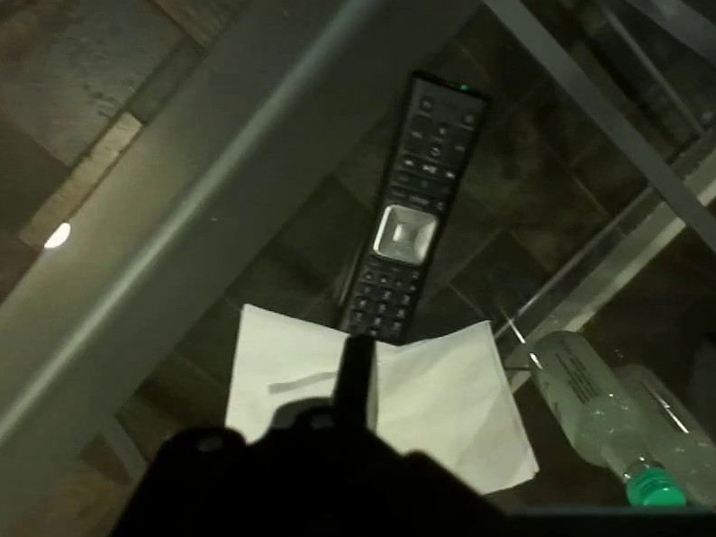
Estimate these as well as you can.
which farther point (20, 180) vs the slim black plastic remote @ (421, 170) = point (20, 180)
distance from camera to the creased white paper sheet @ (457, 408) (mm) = 479
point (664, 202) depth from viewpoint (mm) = 455
